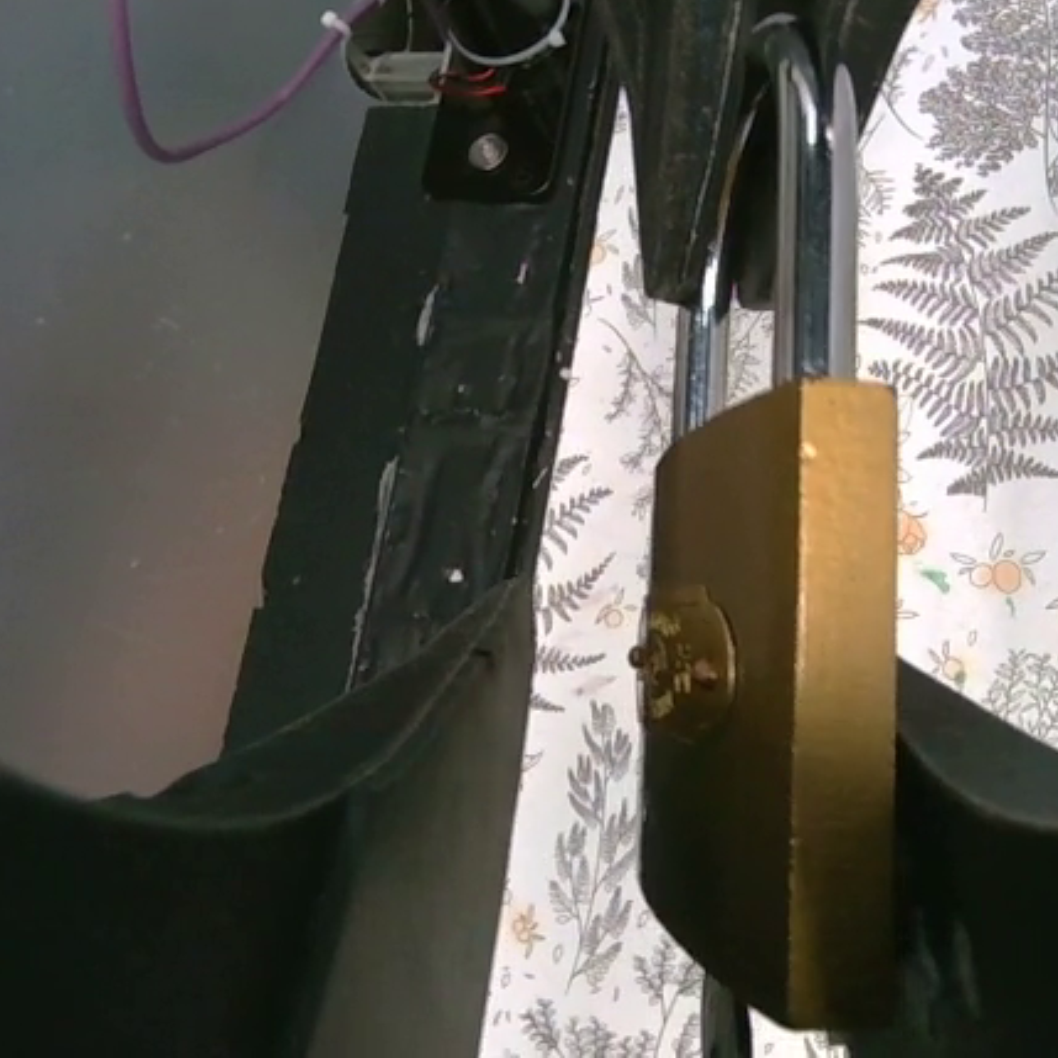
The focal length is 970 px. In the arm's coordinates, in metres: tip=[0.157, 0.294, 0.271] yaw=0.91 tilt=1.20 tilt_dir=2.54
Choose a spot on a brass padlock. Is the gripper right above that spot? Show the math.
Brass padlock: pixel (768, 652)
Where the gripper would land: (772, 722)
Error right in the picture ≈ 0.021 m
Error up in the picture ≈ -0.017 m, ignoring height (the point only appears above the landing spot because of the viewpoint)
Picture right, in the arm's axes = (cos(yaw), sin(yaw)) = (cos(0.91), sin(0.91)) = (0.614, 0.790)
Picture up, in the arm's axes = (-sin(yaw), cos(yaw)) = (-0.790, 0.614)
Move = error right × picture right + error up × picture up = 0.021 × (0.614, 0.790) + (-0.017) × (-0.790, 0.614) = (0.026, 0.006) m
Target = tip + move = (0.157, 0.294) + (0.026, 0.006) = (0.183, 0.300) m
Length of the move = √(0.026² + 0.006²) = 0.027 m
Lined up (within 0.02 m)? 0.027 ≥ 0.02, so no
